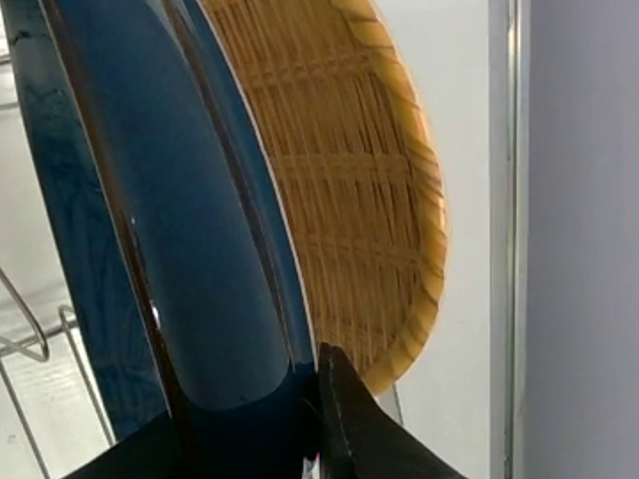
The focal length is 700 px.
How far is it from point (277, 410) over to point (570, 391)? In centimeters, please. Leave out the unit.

42

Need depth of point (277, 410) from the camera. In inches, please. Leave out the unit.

4

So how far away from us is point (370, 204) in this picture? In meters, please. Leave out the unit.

0.21

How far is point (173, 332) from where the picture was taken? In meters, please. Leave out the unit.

0.09

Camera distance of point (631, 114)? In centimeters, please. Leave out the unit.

41

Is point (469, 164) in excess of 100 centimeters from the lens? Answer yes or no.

No.

